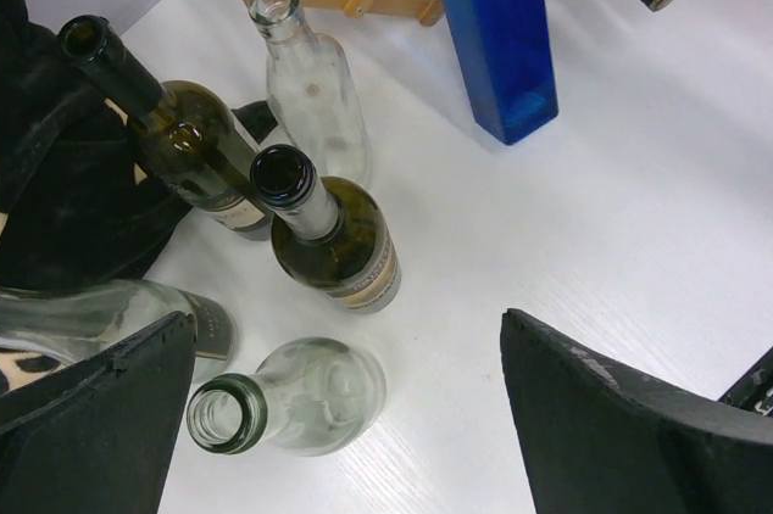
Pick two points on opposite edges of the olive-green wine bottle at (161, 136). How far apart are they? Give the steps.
True span ≈ 6.8 cm
Opposite edges: (140, 167), (198, 85)
Apparent span = √((198 - 140)² + (167 - 85)²) = 100 px
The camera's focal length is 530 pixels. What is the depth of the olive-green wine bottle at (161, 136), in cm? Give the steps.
Distance from the camera = focal length × true span / apparent span = 530 × 6.8 / 100 = 36.0 cm
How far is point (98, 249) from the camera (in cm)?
43.6
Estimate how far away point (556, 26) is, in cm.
53.4
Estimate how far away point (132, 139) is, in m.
0.352
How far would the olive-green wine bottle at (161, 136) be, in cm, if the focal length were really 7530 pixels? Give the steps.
Distance from the camera = focal length × true span / apparent span = 7530 × 6.8 / 100 = 512.0 cm
